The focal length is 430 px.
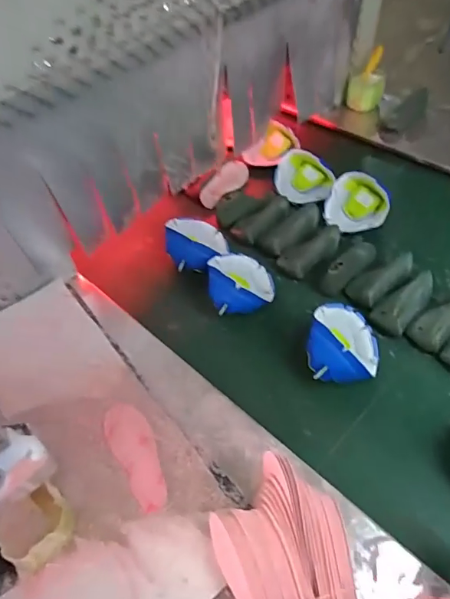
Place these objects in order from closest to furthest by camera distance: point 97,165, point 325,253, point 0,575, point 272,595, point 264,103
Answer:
point 272,595 < point 0,575 < point 97,165 < point 325,253 < point 264,103

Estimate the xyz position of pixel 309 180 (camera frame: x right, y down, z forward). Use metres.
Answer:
(0.199, -0.281, 1.025)

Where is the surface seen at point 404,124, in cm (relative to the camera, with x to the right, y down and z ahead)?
(46.4, -45.3, 112.5)

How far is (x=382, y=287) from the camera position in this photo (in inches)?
30.44

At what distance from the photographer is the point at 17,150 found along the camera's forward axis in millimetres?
649

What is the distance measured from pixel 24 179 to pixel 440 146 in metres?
0.961

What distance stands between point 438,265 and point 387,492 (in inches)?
18.78

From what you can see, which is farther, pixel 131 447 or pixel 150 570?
pixel 131 447

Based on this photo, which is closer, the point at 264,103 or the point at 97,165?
the point at 97,165

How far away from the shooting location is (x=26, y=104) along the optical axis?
631mm

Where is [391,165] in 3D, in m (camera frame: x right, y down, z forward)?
(0.407, -0.329, 1.061)

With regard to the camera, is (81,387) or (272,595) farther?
(81,387)

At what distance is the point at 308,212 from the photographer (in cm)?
90.7

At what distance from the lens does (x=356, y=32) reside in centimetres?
113.6

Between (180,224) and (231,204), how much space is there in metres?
0.116

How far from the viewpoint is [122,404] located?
634 millimetres

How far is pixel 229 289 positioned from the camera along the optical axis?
0.739m

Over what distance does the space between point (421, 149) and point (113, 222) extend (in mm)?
787

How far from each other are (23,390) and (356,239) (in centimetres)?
69.6

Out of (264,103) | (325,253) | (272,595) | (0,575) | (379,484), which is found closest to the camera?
(272,595)

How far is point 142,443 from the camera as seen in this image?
1.964 ft

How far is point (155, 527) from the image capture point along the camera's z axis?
53.6 centimetres

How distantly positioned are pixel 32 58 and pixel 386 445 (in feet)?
2.416
